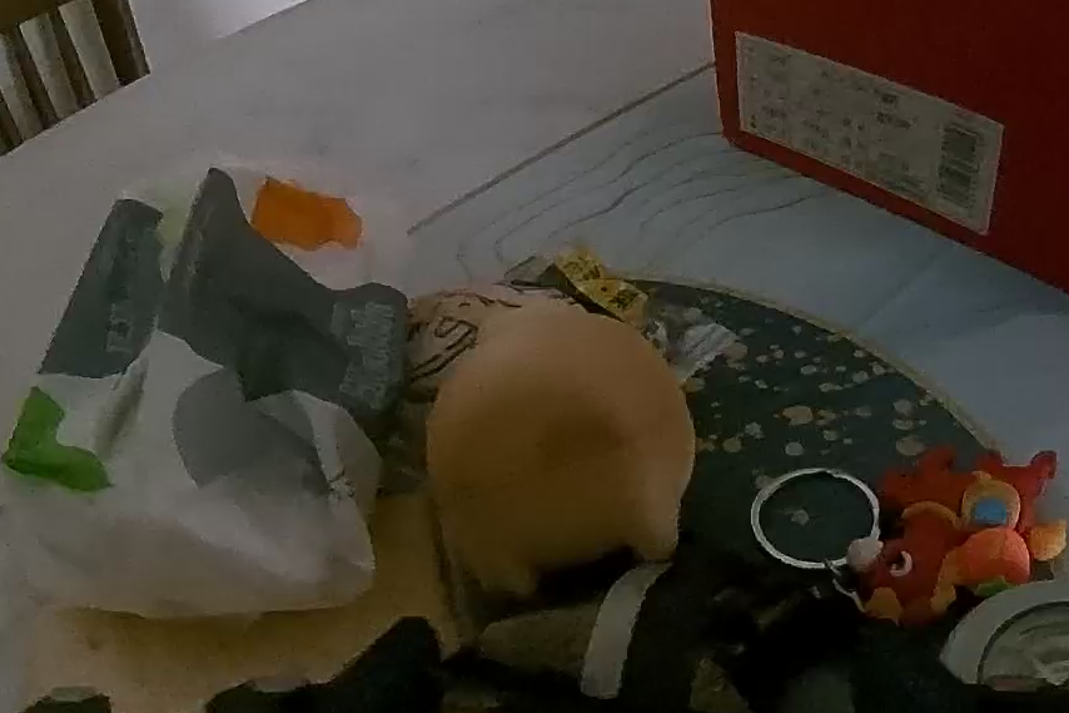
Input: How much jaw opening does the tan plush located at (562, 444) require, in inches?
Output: About 1.8 in.
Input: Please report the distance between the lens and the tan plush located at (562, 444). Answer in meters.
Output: About 0.151 m.
